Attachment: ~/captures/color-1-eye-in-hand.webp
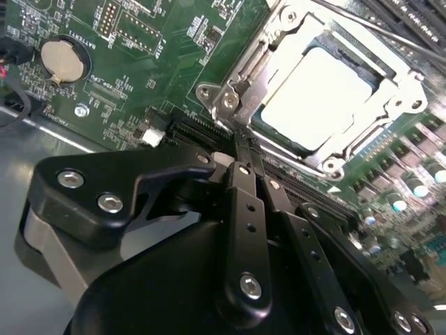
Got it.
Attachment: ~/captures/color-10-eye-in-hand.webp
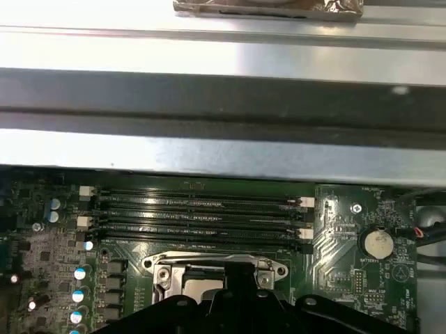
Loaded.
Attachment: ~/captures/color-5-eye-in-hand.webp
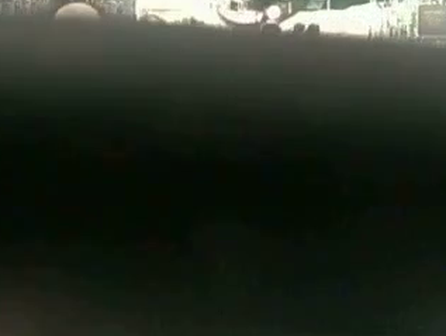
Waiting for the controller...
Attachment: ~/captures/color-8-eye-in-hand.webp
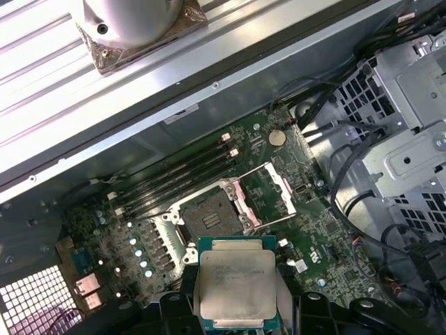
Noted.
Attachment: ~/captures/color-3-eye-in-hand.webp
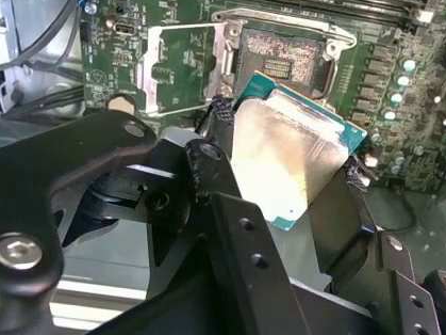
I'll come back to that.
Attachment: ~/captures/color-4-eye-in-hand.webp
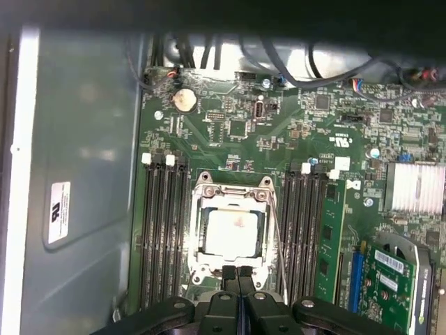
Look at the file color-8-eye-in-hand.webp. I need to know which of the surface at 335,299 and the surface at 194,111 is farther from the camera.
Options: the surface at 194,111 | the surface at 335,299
the surface at 335,299

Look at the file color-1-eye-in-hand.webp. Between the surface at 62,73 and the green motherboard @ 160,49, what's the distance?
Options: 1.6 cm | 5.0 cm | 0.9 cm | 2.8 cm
5.0 cm

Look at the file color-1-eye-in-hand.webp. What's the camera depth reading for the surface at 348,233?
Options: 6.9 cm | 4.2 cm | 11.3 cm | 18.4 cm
18.4 cm

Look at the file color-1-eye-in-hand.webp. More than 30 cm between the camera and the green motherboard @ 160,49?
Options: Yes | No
No

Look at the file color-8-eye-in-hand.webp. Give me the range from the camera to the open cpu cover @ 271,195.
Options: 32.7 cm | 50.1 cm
32.7 cm

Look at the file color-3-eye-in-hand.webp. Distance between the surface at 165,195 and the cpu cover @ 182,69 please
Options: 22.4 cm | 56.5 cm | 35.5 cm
22.4 cm

